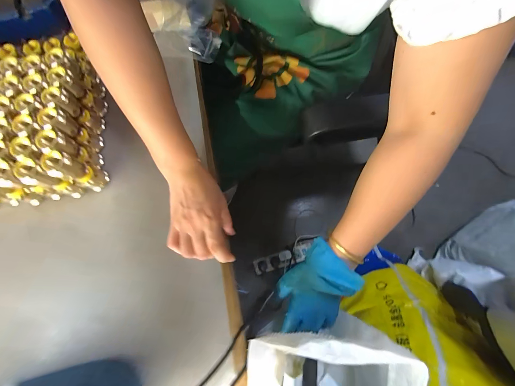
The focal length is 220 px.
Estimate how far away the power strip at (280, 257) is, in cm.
82.3
